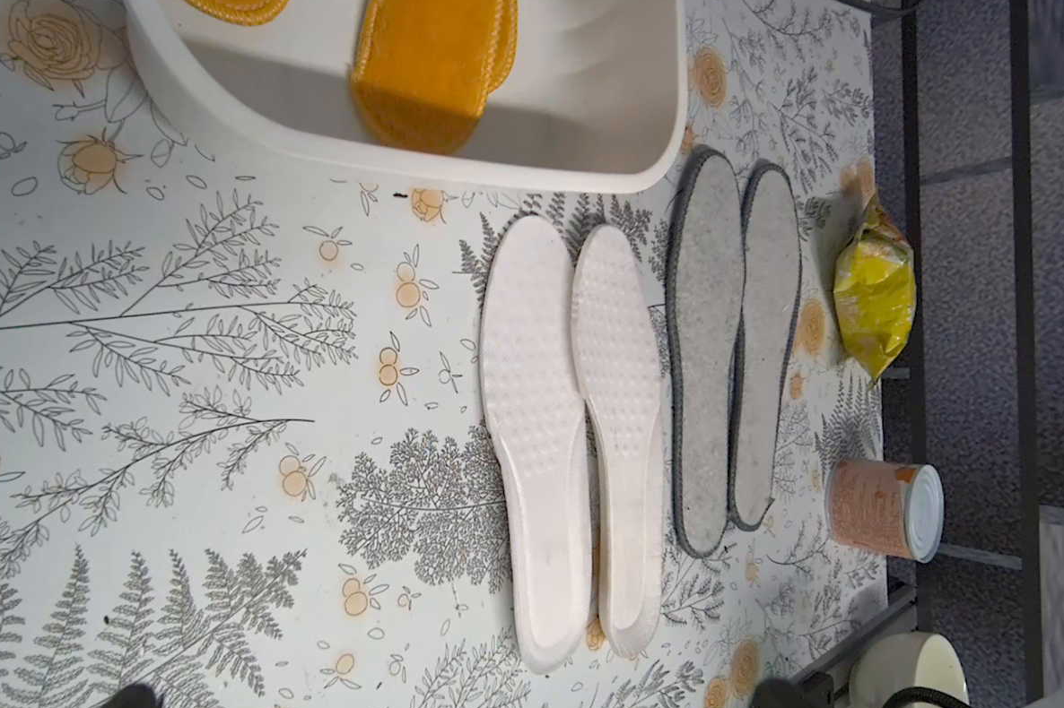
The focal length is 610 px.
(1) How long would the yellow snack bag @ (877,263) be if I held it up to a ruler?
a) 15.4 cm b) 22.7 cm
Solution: a
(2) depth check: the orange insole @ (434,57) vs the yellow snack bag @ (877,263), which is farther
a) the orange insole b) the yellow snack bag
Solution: b
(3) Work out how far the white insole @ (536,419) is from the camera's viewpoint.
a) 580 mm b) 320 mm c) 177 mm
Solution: b
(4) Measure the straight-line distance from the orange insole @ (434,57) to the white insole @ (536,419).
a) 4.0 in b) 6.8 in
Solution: b
